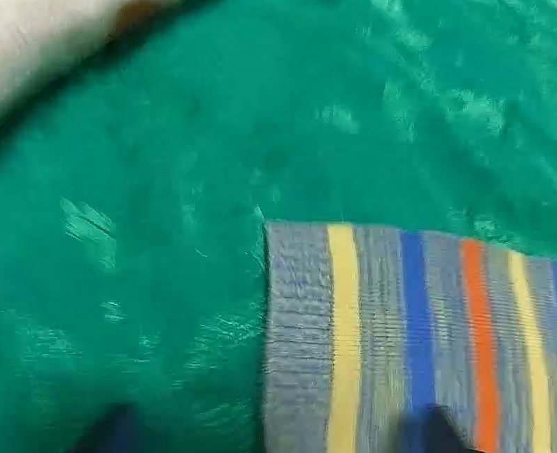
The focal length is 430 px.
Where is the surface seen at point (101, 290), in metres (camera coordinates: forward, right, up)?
(0.133, -0.058, -0.020)

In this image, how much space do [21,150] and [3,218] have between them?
3.1cm

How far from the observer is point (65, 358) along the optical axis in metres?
0.120

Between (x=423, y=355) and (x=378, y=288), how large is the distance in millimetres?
27

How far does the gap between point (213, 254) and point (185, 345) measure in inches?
1.31

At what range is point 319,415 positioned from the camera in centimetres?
11.5

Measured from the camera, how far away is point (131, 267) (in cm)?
13.9

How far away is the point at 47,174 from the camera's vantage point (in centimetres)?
14.8

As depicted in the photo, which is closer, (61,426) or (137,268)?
(61,426)

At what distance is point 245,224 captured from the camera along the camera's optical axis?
0.514 feet

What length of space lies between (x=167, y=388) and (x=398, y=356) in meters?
0.073

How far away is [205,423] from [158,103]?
0.127 meters

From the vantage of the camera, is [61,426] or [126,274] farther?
[126,274]

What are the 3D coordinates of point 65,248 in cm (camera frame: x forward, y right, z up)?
(13.7, -7.4, -0.5)

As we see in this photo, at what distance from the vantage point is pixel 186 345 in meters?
0.132

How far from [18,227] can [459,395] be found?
161 mm

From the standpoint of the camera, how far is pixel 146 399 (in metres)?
0.121

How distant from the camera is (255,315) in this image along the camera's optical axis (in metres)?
0.142

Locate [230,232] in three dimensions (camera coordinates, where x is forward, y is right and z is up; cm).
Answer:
(15.3, -1.7, -0.2)

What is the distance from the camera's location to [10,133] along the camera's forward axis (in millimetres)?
151

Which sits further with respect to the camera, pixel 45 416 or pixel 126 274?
pixel 126 274
